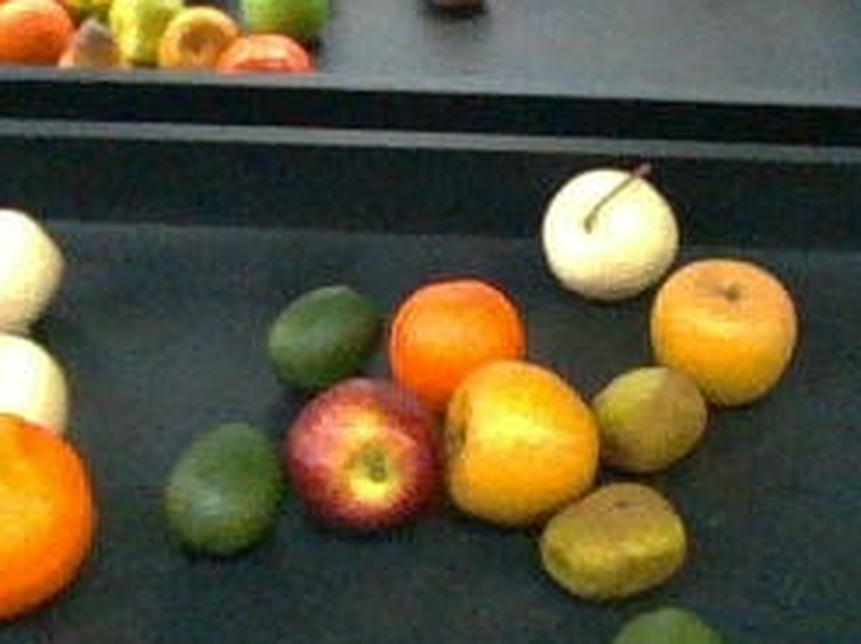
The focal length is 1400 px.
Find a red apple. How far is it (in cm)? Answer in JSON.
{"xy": [355, 453], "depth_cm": 71.2}
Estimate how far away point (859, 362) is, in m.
0.883
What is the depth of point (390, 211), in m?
1.032
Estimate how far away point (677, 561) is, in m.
0.702
